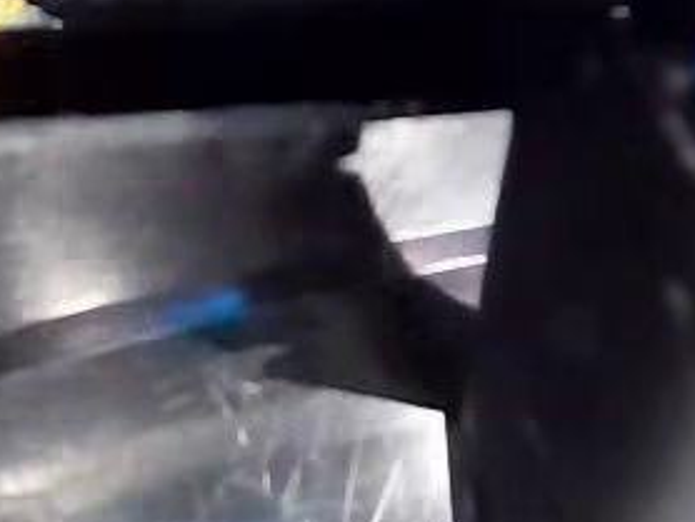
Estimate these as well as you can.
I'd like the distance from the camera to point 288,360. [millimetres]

I'd estimate 90 millimetres.

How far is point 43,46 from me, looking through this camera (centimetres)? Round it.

It's 7 centimetres away.

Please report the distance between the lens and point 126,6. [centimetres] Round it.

Approximately 6 centimetres.

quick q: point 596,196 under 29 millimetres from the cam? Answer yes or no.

No.

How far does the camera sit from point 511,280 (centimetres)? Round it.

Approximately 6 centimetres.

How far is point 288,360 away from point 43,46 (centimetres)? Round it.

Roughly 4 centimetres in a straight line.

